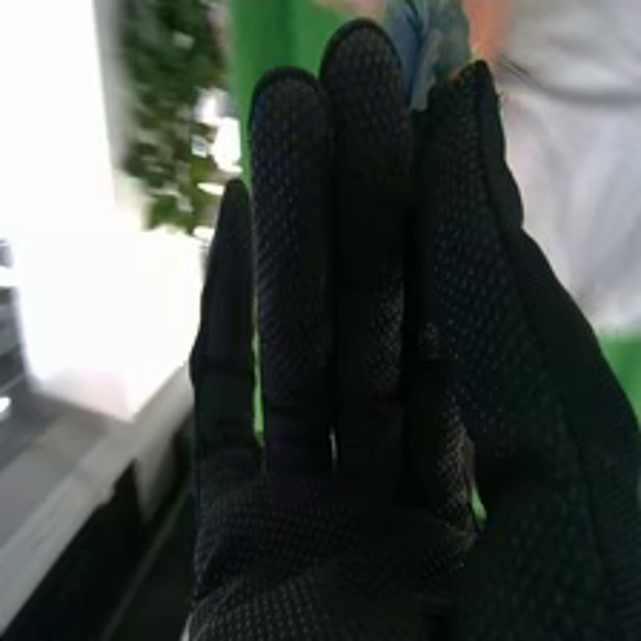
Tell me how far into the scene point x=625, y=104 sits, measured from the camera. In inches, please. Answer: about 20.6 in
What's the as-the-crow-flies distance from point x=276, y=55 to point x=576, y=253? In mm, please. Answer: about 938 mm
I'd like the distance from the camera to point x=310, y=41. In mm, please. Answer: about 1121 mm
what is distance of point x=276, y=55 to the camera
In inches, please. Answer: about 44.2 in
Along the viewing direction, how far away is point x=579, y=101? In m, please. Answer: about 0.540 m
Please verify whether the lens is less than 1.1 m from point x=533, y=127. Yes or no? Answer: yes
